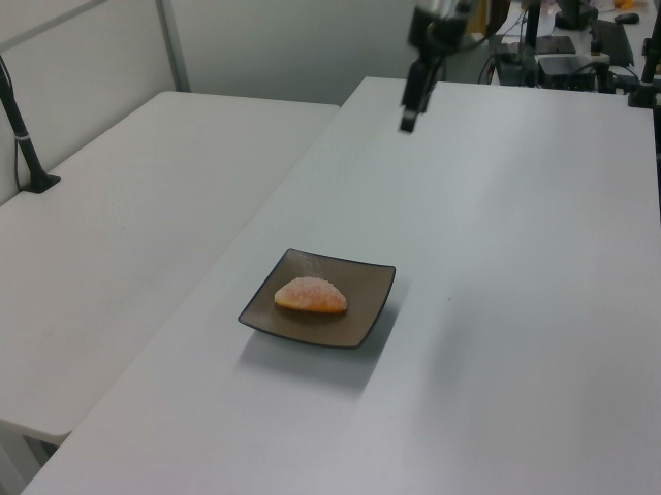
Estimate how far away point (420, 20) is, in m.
0.85
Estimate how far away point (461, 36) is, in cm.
86.8
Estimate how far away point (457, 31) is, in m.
0.85
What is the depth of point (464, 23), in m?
0.86
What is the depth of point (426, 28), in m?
0.85
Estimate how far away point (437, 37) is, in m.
0.85
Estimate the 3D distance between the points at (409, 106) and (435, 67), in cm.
7.4
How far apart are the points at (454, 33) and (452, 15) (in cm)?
2.3
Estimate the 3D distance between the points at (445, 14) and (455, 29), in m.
0.02
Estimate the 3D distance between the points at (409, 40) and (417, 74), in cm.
6.2
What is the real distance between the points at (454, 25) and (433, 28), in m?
0.03
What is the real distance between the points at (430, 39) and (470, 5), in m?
0.07
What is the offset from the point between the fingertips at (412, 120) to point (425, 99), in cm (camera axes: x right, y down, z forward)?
2.2, -3.7, 2.2
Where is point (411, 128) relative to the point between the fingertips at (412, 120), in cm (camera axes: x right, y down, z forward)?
-0.7, 2.1, -4.6
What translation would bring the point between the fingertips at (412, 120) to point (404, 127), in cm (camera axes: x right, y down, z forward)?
-1.8, 2.1, -5.0
